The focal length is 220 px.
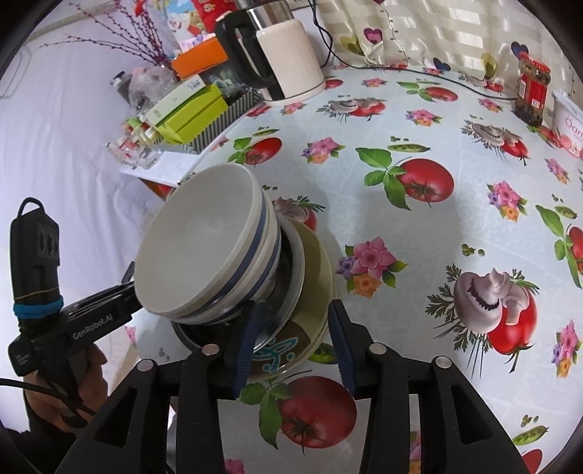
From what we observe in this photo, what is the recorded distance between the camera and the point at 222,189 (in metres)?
0.15

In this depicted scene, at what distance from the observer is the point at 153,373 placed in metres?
0.06

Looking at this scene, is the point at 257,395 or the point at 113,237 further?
the point at 113,237

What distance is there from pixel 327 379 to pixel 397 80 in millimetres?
520

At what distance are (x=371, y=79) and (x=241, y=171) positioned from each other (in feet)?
1.41

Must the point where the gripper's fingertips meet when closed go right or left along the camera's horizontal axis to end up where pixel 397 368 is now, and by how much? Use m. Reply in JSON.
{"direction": "right", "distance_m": 0.036}

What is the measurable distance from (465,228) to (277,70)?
0.41 meters

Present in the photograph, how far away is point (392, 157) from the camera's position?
0.23 m

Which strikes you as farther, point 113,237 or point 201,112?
point 113,237

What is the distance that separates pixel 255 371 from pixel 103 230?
1.12 metres

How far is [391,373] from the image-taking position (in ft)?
0.20

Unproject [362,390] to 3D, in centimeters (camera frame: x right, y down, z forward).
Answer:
(2.4, 4.8, 6.2)

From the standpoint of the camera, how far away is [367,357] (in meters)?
0.07

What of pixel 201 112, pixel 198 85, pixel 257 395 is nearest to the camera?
pixel 257 395

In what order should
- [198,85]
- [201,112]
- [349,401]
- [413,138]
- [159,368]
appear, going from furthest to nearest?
[201,112] > [198,85] > [413,138] > [349,401] > [159,368]

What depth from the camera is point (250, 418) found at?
15.9cm

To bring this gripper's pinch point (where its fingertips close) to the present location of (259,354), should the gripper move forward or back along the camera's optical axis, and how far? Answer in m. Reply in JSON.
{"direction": "forward", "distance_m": 0.028}

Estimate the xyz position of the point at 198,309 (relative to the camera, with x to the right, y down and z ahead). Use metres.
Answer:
(-0.047, 0.031, 0.104)

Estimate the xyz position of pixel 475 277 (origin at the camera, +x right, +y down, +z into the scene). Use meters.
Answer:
(0.159, 0.025, 0.144)

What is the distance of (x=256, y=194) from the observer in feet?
0.38

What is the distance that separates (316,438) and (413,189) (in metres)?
0.25

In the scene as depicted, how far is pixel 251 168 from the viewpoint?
0.32 metres

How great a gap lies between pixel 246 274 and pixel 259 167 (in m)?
0.24

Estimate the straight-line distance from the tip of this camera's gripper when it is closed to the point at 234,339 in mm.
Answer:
52

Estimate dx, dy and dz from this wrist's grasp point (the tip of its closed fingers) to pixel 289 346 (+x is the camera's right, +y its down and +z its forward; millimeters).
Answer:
(-2, 34, 21)

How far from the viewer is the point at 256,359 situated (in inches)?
6.11

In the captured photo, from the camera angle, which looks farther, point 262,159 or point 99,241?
point 99,241
